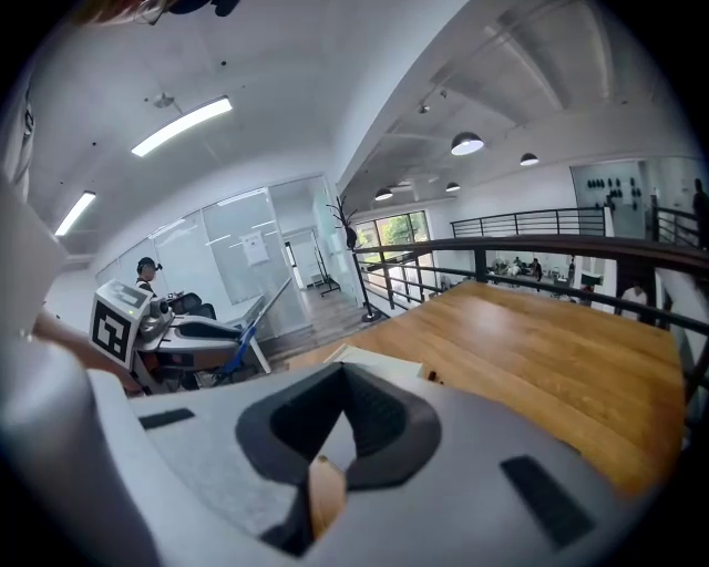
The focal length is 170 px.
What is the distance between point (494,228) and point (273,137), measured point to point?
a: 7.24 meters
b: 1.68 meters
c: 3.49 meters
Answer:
a
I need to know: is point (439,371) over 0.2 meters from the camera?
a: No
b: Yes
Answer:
b
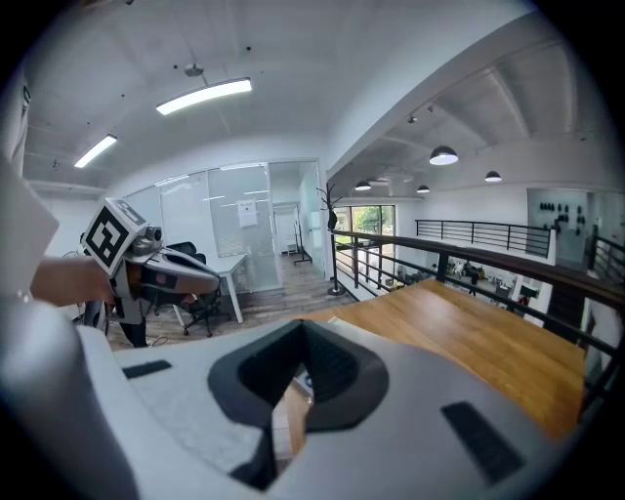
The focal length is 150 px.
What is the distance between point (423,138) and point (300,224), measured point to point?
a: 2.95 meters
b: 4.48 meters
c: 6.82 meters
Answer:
b
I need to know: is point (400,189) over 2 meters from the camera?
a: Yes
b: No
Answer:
a
